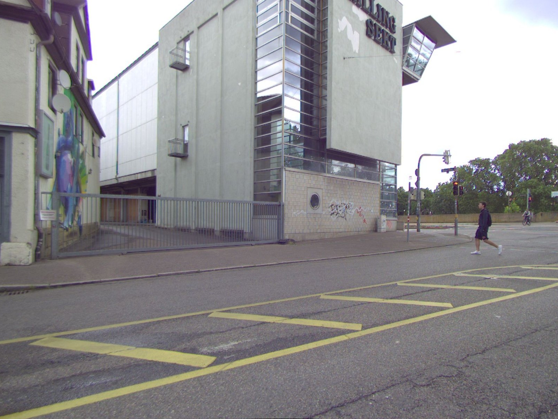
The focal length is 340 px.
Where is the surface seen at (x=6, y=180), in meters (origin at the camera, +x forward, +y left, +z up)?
(9.43, 7.37, 0.76)

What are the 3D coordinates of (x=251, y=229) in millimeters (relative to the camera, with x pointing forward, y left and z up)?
(19052, 1491, -1066)

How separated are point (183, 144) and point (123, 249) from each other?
18.6 metres

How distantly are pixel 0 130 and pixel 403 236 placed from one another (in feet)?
55.9

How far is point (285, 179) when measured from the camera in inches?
700

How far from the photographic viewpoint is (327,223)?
20137 millimetres

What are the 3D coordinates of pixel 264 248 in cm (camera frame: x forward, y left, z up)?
(1367, 57, -150)

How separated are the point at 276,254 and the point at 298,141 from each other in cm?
976

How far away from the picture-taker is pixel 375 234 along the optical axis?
19462mm

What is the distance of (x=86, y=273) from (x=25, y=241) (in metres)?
2.63

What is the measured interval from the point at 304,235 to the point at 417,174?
12341mm

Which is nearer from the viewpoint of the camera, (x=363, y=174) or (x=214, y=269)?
(x=214, y=269)

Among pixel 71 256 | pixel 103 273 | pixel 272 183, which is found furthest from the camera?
pixel 272 183

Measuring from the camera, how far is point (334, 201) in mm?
20740

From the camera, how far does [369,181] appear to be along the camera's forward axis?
23392mm

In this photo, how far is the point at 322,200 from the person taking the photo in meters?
19.9

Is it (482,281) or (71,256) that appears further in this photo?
(71,256)

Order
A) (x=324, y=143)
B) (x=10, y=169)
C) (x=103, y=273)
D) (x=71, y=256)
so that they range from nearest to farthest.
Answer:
(x=103, y=273)
(x=10, y=169)
(x=71, y=256)
(x=324, y=143)

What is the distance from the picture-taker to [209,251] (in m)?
12.4

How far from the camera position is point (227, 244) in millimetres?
15262

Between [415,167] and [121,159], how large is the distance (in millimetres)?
29888

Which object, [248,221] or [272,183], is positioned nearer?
[248,221]

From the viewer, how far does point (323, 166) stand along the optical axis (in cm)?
1995
